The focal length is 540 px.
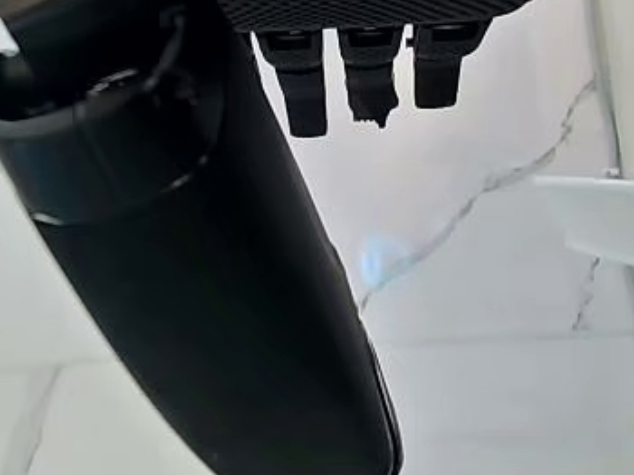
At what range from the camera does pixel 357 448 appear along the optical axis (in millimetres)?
81

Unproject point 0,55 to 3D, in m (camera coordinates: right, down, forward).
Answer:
(-0.034, -0.019, 0.055)

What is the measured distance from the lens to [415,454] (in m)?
0.57

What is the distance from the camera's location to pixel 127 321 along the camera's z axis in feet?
0.22

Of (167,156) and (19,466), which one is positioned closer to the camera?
(167,156)

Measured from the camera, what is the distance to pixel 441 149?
534 millimetres

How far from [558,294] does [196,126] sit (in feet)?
1.72

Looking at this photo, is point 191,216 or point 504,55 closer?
point 191,216

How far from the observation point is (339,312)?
78 millimetres

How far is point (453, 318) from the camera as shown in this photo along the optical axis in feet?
1.79

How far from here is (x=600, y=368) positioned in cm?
51.5

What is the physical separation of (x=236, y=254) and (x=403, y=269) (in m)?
0.50

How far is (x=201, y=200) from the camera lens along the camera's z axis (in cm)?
6.0

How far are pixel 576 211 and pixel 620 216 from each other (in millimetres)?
20

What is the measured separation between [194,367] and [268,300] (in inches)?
0.50

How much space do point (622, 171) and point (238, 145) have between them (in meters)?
0.52

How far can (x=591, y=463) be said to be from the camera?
523 mm

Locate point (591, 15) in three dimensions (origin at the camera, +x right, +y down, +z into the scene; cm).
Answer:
(25.2, -20.4, 48.5)

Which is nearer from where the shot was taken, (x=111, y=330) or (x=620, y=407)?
(x=111, y=330)

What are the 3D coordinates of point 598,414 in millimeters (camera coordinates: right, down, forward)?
(256, 158, 519)

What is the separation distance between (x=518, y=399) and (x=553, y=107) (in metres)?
0.28
